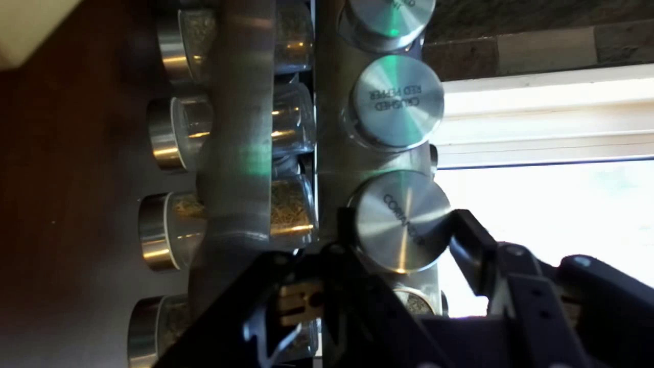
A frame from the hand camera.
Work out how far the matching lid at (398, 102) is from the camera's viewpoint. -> roughly 16.5 centimeters
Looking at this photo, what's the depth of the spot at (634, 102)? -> roughly 39.8 centimeters
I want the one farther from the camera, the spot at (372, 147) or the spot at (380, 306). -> the spot at (372, 147)
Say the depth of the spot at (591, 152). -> roughly 42.5 centimeters
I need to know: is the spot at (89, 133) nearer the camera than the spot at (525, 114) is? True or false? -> true
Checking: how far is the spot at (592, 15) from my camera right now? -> roughly 38.4 centimeters
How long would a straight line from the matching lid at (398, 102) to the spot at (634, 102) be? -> roughly 37.7 centimeters
